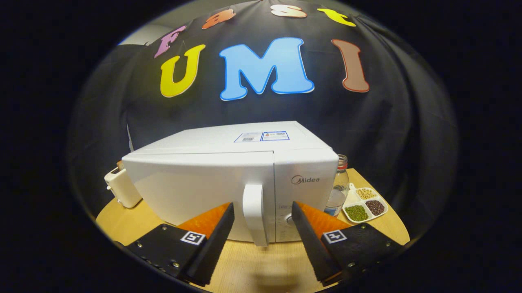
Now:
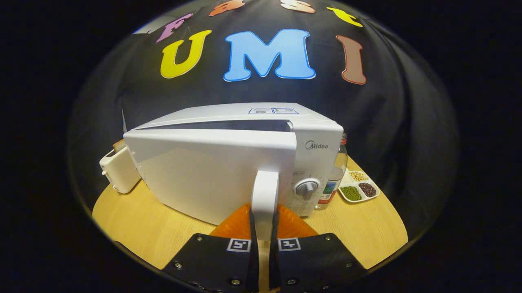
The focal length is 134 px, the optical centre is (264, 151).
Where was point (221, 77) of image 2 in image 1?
[218, 96]
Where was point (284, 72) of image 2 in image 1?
[281, 87]
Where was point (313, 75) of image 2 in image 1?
[312, 88]
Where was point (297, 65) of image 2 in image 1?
[294, 78]
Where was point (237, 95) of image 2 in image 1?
[236, 114]
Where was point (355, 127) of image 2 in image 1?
[361, 141]
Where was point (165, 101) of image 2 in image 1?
[167, 120]
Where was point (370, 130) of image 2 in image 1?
[377, 141]
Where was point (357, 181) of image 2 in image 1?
[364, 199]
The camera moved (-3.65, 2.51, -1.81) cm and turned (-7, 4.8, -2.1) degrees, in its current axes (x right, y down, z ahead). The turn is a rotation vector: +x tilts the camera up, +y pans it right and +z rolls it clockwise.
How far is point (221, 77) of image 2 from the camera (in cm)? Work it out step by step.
In image 1: (218, 96)
Lens distortion: too large to triangulate
Estimated depth ≈ 43.9 cm
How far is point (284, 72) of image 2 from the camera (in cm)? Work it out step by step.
In image 1: (281, 87)
Lens distortion: too large to triangulate
Estimated depth ≈ 41.3 cm
